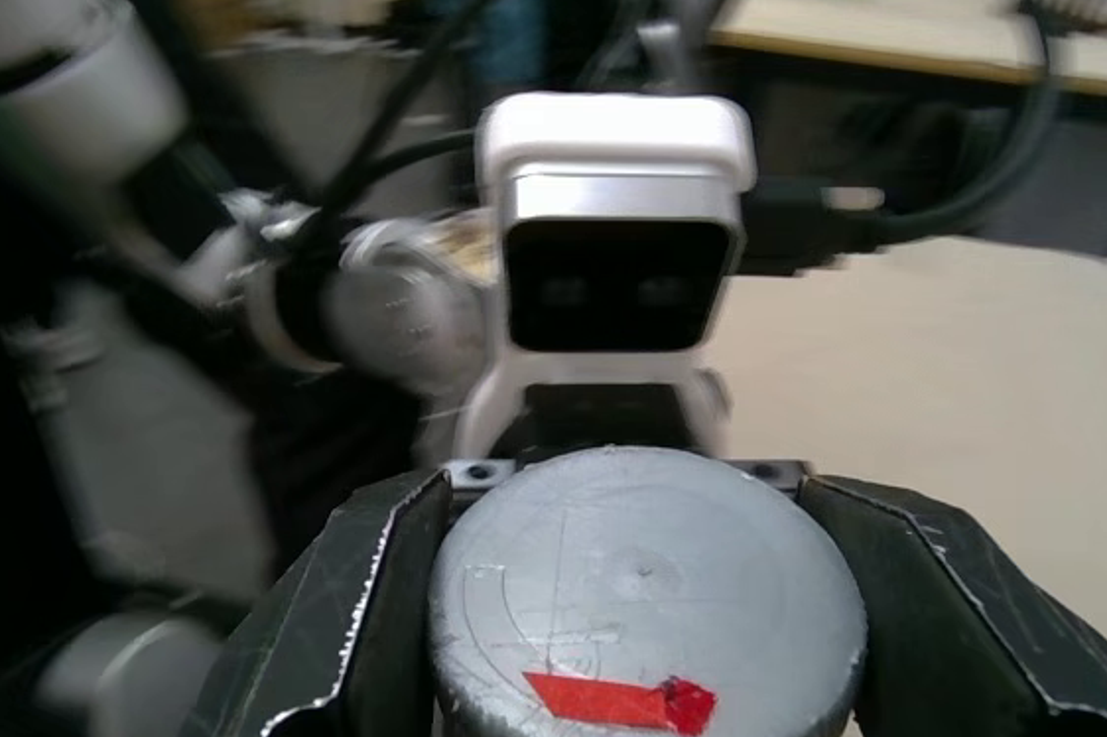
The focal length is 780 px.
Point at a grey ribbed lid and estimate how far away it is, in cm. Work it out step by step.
Location: (643, 641)
Edge pixels: (432, 643), (865, 643)
Span in pixels = 865 - 432 = 433 px
Physical span ≈ 4.3 cm
Depth = focal length · physical span / span in pixels = 780 · 4.3 / 433 = 7.7 cm
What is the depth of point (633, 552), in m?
0.085
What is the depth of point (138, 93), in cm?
26.4
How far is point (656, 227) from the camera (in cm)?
12.8
